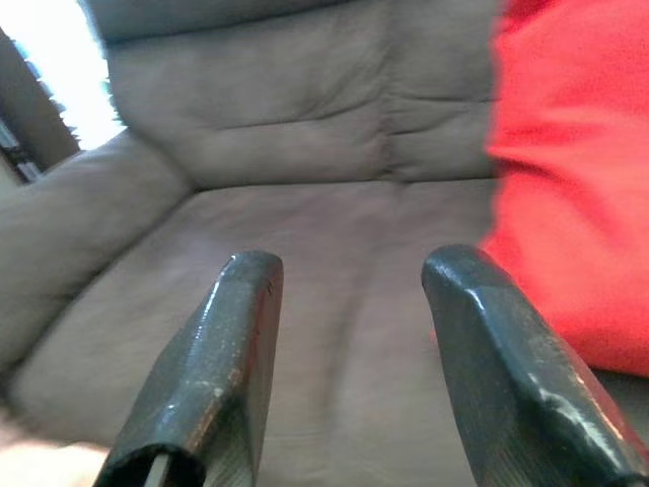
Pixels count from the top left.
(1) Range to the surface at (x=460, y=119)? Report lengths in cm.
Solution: 66.6
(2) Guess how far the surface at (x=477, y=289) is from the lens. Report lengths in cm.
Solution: 7.4
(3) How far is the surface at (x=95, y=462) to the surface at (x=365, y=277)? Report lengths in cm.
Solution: 45.2
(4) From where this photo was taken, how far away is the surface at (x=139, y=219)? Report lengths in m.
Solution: 0.801
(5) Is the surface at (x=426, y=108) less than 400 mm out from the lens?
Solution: Nope.
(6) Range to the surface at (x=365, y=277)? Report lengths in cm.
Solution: 54.9
